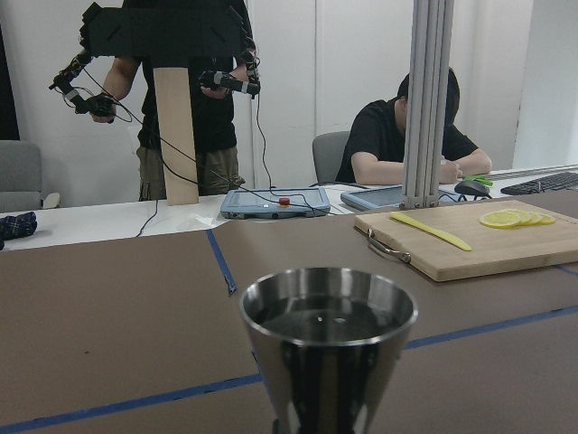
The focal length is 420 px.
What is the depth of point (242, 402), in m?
0.309
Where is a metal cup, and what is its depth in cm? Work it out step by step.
Position in the image: (323, 374)
Endpoints: (254, 350), (400, 350)
Size in pixels = 400 - 254 = 146 px
Actual size ≈ 6.4 cm
Distance = focal length * actual size / size in pixels = 420 * 6.4 / 146 = 18.4 cm
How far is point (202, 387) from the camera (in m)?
0.325
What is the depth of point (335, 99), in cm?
270.9
